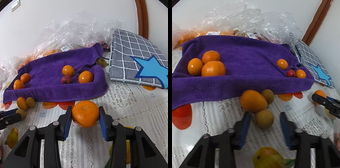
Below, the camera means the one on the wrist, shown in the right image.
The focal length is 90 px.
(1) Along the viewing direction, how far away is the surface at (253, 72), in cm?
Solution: roughly 20.0 centimetres
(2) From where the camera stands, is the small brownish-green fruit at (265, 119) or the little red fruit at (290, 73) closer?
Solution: the small brownish-green fruit
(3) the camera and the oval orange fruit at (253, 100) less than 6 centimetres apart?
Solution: no
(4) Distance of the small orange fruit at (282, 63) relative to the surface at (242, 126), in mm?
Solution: roughly 198 millimetres
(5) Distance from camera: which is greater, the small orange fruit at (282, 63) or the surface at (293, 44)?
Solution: the surface at (293, 44)
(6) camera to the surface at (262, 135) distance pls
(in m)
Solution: roughly 0.110 metres
